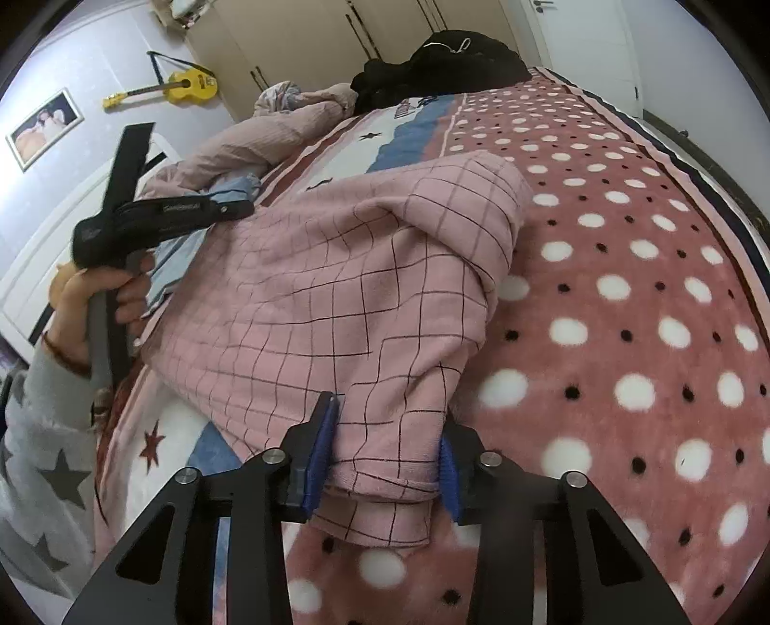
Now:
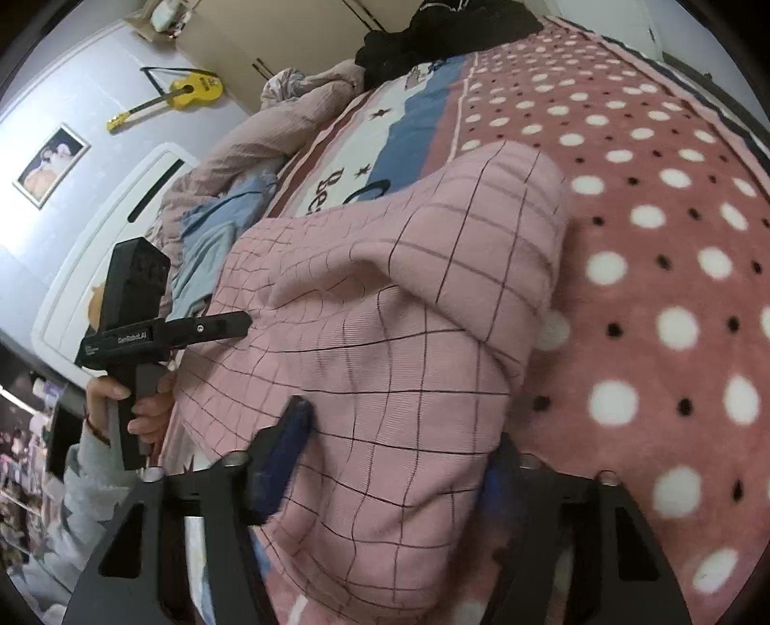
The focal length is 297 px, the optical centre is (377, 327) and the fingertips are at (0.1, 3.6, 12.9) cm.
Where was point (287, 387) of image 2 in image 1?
[290, 324]
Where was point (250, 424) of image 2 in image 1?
[249, 362]
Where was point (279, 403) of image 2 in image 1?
[283, 338]
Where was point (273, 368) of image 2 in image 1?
[271, 314]
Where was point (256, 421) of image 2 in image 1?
[256, 359]
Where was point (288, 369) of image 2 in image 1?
[293, 308]
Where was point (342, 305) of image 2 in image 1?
[351, 252]
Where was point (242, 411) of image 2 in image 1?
[240, 353]
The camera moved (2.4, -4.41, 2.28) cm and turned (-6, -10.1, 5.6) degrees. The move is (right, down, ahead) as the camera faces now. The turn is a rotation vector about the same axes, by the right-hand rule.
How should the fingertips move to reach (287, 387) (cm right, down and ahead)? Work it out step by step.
In image 1: (290, 324)
Lens distortion: small
With the camera's turn undone = (290, 324) rotated by (6, 10.1, -5.6) degrees = (343, 299)
Shift in y = 299 − 387 = -88 px
Pixels from centre = 299 − 327 = -28 px
Depth = (focal length × move down − pixels from centre × move ahead) ÷ shift = (297 × (-4.41) − (-28) × 2.28) ÷ (-88) = (-1309.77 − (-63.84)) ÷ (-88) = -1245.93 ÷ (-88) = 14.2 cm
Right of the camera ≈ -4.6 cm
Down from the camera ≈ 3.0 cm
From the fingertips = (right, down, depth) − fingertips = (-4.6, 3.0, 14.2) − (0.1, 3.6, 12.9) = (-4.7, -0.6, 1.3) cm
Would closing now pinch that exact spot? maybe
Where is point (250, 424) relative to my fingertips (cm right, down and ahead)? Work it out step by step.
In image 1: (249, 362)
Lens distortion: too large to triangulate
Depth by eye ≈ 14.4 cm
Right of the camera ≈ -6.9 cm
Down from the camera ≈ 5.3 cm
From the fingertips = (right, down, depth) − fingertips = (-6.9, 5.3, 14.4) − (0.1, 3.6, 12.9) = (-7.0, 1.7, 1.5) cm
Would closing now pinch that exact spot? no
